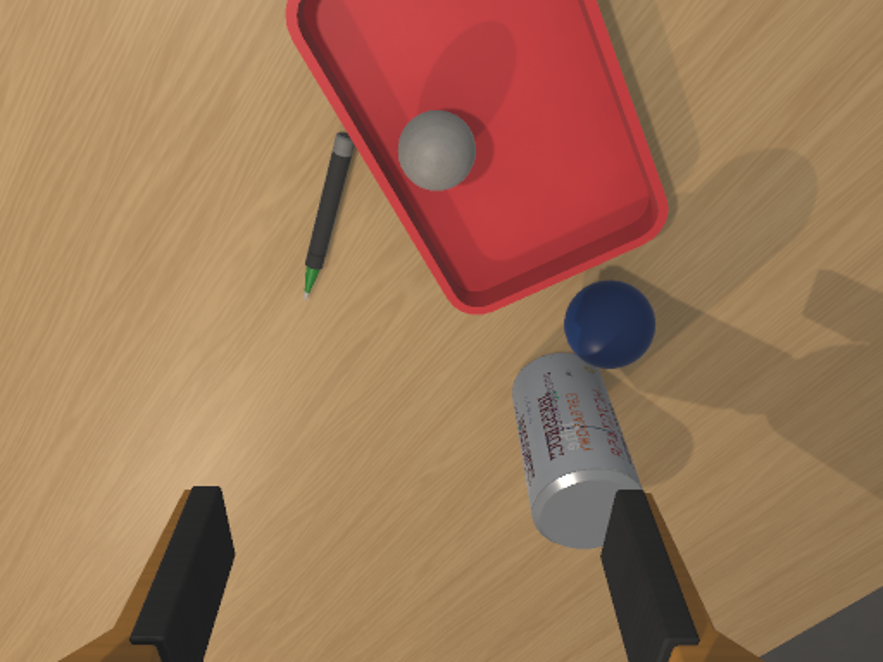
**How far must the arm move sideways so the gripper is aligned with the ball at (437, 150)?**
0.6cm to the right.

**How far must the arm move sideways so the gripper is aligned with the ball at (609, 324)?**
10.9cm to the right.

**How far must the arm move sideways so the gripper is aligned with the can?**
8.2cm to the right.

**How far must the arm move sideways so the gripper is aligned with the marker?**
5.9cm to the left.

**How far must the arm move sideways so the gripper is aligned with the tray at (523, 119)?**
5.6cm to the right.

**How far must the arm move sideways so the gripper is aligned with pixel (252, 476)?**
14.3cm to the left.

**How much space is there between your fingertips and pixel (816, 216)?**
37.8cm.

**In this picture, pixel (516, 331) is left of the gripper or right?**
Right.

